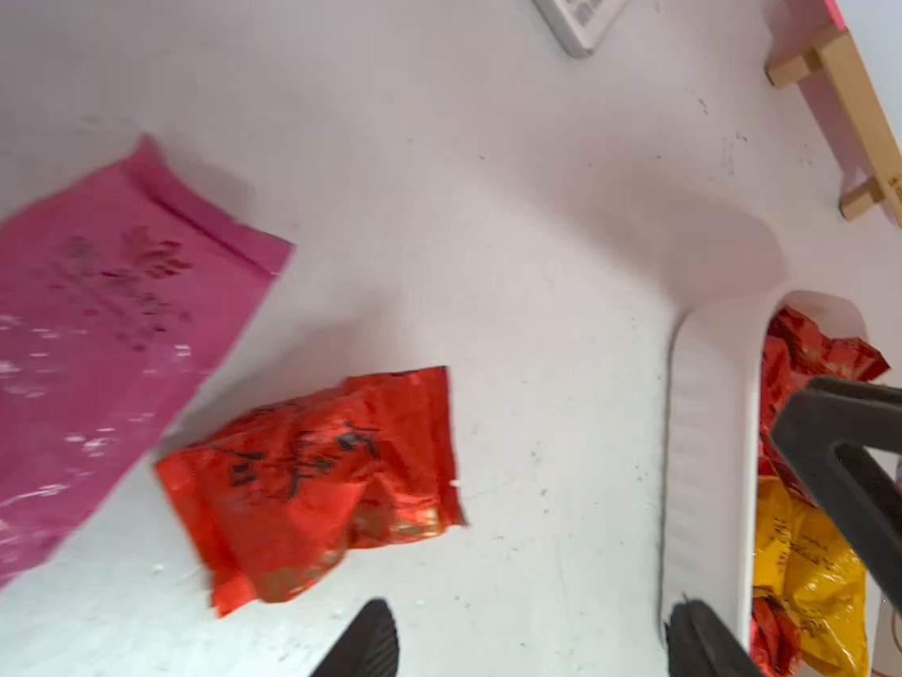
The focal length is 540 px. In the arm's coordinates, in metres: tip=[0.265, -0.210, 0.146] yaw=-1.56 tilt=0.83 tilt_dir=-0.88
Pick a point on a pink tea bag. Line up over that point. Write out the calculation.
Pink tea bag: pixel (2, 404)
Going straight down, the gripper lands at: (333, 502)
Offset right in the image ≈ -0.076 m
Offset up in the image ≈ 0.035 m
Image right, in the arm's axes = (cos(yaw), sin(yaw)) = (cos(-1.56), sin(-1.56)) = (0.011, -1.000)
Image up, in the arm's axes = (-sin(yaw), cos(yaw)) = (1.000, 0.011)
Move = offset right × image right + offset up × image up = -0.076 × (0.011, -1.000) + 0.035 × (1.000, 0.011) = (0.034, 0.076) m
Target = tip + move = (0.265, -0.210) + (0.034, 0.076) = (0.299, -0.134) m
Distance to move = √(0.034² + 0.076²) = 0.083 m
Already lined up (within 0.02 m)? 0.083 ≥ 0.02, so no
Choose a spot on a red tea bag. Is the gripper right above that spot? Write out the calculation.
Red tea bag: pixel (313, 483)
Going straight down, the gripper lands at: (333, 502)
Offset right in the image ≈ -0.005 m
Offset up in the image ≈ 0.006 m
Image right, in the arm's axes = (cos(yaw), sin(yaw)) = (cos(-1.56), sin(-1.56)) = (0.011, -1.000)
Image up, in the arm's axes = (-sin(yaw), cos(yaw)) = (1.000, 0.011)
Move = offset right × image right + offset up × image up = -0.005 × (0.011, -1.000) + 0.006 × (1.000, 0.011) = (0.006, 0.005) m
Target = tip + move = (0.265, -0.210) + (0.006, 0.005) = (0.271, -0.205) m
Distance to move = √(0.006² + 0.005²) = 0.008 m
Lined up (within 0.02 m)? 0.008 < 0.02, so yes
